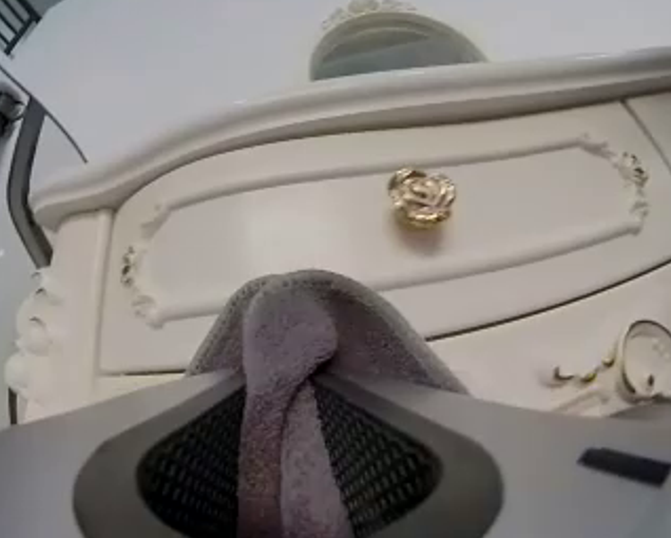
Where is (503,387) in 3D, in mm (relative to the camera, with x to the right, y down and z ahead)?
(71, 50, 129)

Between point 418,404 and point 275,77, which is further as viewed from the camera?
point 275,77

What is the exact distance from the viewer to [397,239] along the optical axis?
152 millimetres

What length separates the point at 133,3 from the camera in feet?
3.599

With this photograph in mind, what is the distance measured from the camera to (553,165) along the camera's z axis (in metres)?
0.171

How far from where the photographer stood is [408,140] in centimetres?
17.4

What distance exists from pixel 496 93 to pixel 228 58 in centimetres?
92.4

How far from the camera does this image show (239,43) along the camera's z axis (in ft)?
2.680

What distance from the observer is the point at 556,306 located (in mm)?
145

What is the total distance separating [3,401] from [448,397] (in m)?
0.409

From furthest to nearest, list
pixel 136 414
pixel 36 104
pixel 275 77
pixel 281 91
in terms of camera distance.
pixel 275 77 → pixel 36 104 → pixel 281 91 → pixel 136 414

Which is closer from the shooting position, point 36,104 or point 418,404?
point 418,404

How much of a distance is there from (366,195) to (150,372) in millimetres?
140

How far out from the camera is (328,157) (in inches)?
6.50

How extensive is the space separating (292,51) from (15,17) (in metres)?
2.821

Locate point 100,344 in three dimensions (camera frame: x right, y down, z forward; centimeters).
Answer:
(-14.4, 5.3, 16.7)

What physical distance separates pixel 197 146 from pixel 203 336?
0.109 metres

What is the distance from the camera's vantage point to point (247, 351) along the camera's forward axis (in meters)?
0.093

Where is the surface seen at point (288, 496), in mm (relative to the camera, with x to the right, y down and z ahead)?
(-13, 79, 100)

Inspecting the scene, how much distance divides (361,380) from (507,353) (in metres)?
0.079

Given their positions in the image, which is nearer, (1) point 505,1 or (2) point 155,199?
(2) point 155,199

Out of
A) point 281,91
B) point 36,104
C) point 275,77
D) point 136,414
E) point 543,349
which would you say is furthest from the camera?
point 275,77

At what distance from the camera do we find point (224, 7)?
3.002ft
